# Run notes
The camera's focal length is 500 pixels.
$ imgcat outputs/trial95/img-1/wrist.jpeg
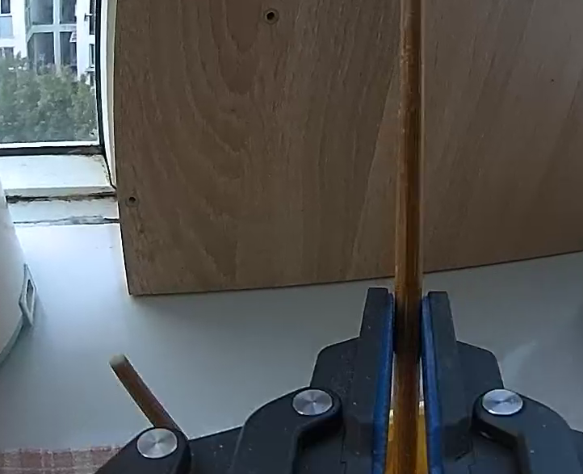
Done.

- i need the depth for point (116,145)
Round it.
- 29 centimeters.
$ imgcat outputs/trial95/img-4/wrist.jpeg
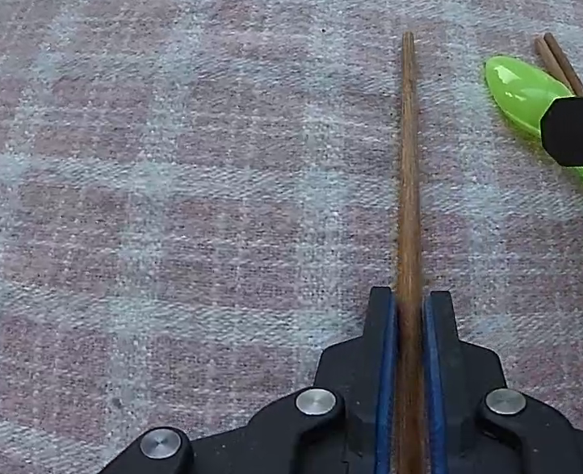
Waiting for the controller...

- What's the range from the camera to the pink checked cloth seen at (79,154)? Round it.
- Estimated at 14 centimeters.
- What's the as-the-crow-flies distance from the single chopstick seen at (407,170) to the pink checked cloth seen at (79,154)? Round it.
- Somewhere around 10 centimeters.
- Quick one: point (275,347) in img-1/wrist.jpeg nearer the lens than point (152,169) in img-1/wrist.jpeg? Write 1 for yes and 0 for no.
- 0
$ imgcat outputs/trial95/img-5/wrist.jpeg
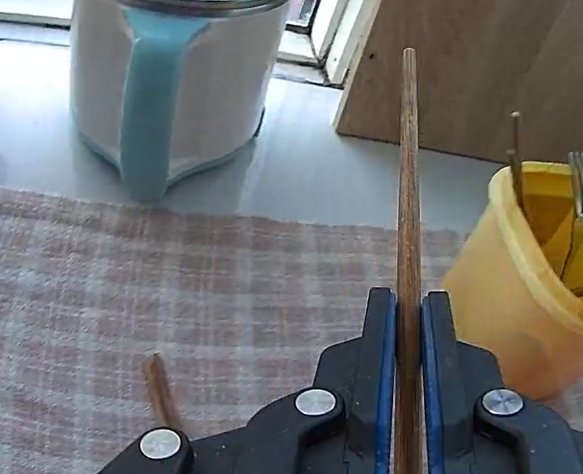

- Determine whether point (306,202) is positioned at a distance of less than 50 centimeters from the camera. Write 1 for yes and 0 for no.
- 1
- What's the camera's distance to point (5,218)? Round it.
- I'd say 32 centimeters.
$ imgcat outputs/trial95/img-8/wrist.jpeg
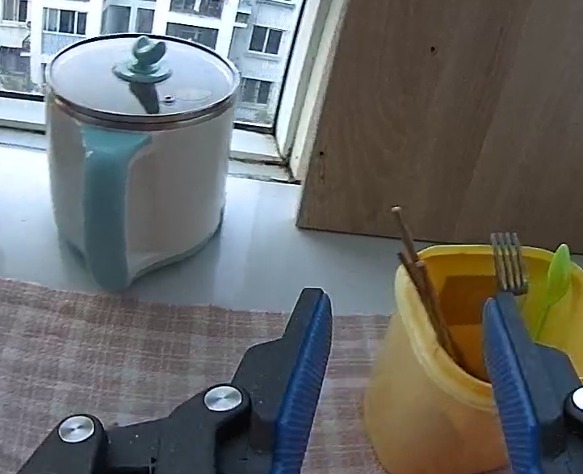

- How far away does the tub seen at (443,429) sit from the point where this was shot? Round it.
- Somewhere near 26 centimeters.
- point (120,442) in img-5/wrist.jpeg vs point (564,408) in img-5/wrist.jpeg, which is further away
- Looks like point (564,408) in img-5/wrist.jpeg.
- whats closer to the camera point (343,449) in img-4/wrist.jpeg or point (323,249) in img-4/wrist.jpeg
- Point (343,449) in img-4/wrist.jpeg is in front.
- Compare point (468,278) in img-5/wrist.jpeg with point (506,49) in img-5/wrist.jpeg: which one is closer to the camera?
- Point (468,278) in img-5/wrist.jpeg is closer.
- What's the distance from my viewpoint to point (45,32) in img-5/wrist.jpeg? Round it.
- It's roughly 46 centimeters from the lens.
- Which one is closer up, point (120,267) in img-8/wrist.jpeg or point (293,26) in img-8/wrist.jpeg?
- Point (120,267) in img-8/wrist.jpeg is closer.
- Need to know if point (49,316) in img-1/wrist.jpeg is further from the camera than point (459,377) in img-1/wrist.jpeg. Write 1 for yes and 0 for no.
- 1
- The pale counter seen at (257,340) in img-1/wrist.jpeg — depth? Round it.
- 36 centimeters from the camera.
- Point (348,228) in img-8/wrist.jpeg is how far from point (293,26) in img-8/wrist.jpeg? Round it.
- My estimate is 24 centimeters.
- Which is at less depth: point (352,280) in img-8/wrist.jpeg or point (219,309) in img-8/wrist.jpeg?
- Point (219,309) in img-8/wrist.jpeg is in front.
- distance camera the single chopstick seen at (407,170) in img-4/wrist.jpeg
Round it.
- Looks like 14 centimeters.
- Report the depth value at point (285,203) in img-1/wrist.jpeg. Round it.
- Close to 35 centimeters.
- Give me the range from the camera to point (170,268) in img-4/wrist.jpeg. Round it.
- 13 centimeters, roughly.
